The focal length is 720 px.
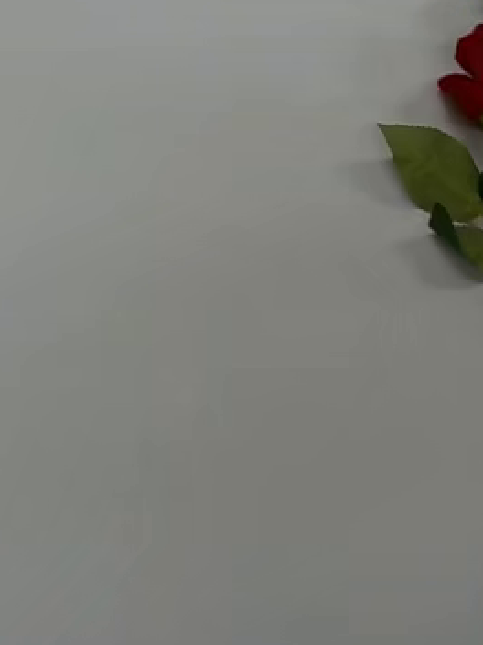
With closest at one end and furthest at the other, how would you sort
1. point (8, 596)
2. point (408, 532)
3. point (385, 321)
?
point (8, 596) → point (408, 532) → point (385, 321)

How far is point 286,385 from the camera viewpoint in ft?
1.12

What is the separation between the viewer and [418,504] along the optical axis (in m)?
0.33

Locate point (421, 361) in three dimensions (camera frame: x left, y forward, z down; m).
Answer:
(-0.092, 0.361, 0.020)

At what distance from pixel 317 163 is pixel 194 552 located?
212mm

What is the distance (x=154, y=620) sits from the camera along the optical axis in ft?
0.97

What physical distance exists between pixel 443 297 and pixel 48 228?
0.20m

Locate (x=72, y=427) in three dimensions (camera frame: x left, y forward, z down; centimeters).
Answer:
(7.2, 31.8, 4.5)

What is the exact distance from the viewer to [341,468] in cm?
33.3

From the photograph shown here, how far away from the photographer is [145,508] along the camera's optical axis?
311 mm

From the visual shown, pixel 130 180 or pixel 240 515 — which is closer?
pixel 240 515

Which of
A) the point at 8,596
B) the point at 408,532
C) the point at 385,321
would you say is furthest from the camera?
the point at 385,321

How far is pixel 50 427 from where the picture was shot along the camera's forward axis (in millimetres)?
317

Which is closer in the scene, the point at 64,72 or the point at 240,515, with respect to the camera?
the point at 240,515

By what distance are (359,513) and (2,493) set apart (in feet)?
0.50

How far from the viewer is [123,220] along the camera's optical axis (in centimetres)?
35.9

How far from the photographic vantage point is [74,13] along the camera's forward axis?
399 mm

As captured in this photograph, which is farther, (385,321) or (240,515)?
(385,321)

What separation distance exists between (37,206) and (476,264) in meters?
0.23

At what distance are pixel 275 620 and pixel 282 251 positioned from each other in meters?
0.17

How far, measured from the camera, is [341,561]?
31.7 cm

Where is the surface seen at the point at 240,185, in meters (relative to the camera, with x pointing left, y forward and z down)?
(0.000, 0.379, -0.072)

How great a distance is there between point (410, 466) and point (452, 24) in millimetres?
295
